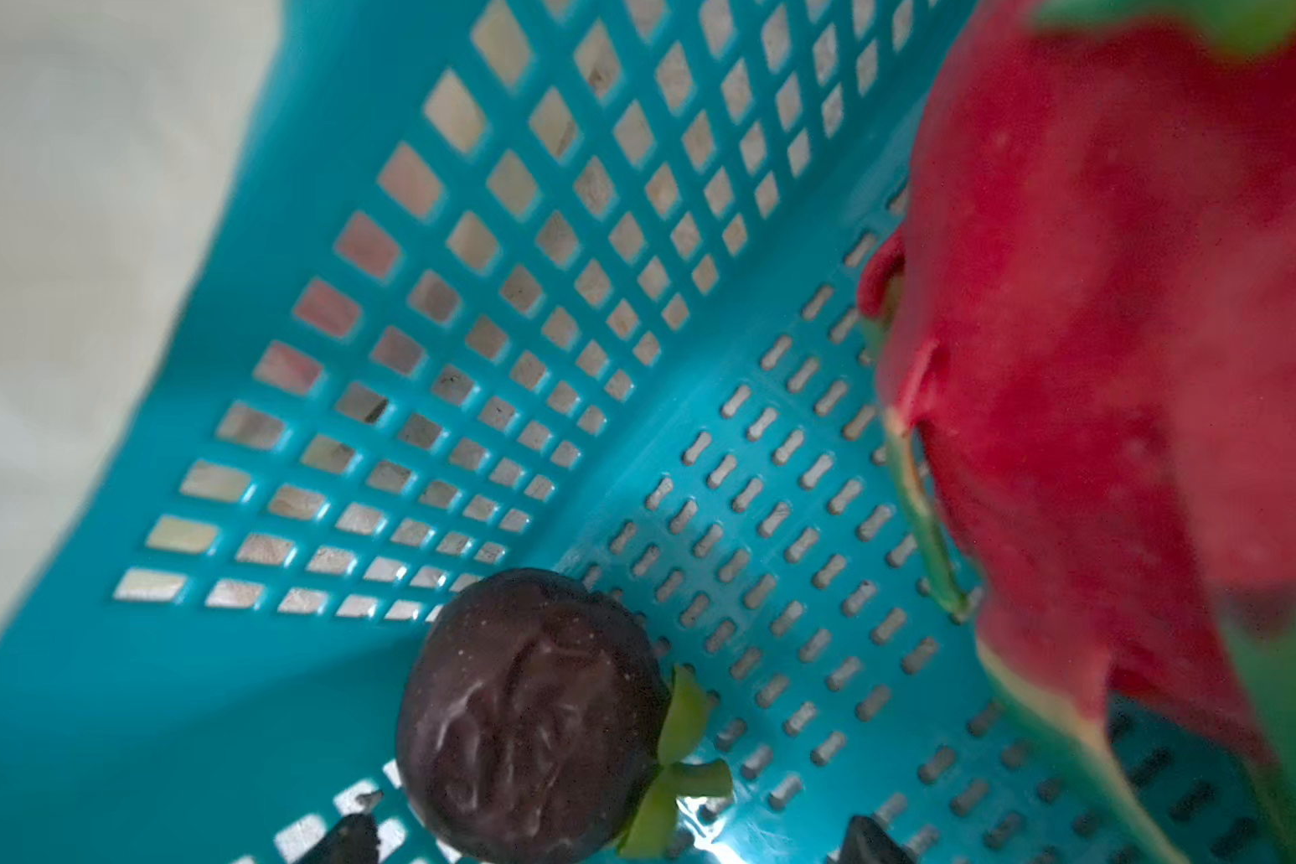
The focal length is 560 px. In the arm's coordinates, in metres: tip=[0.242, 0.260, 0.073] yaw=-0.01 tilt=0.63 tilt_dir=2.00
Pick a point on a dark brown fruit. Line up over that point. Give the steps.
Dark brown fruit: pixel (533, 719)
Spot straight below the gripper: (658, 779)
Gap right in the image: about -0.020 m
Gap up in the image: about 0.015 m
Image right, in the arm's axes = (cos(yaw), sin(yaw)) = (cos(-0.01), sin(-0.01)) = (1.000, -0.010)
Image up, in the arm's axes = (-sin(yaw), cos(yaw)) = (0.010, 1.000)
Move = gap right * image right + gap up * image up = -0.020 * (1.000, -0.010) + 0.015 * (0.010, 1.000) = (-0.020, 0.015) m
Goal = tip + move = (0.242, 0.260) + (-0.020, 0.015) = (0.222, 0.275) m
Distance to move = sqrt((-0.020)^2 + 0.015^2) = 0.025 m
Lined up to begin with (within 0.02 m)? 0.025 >= 0.02, so no
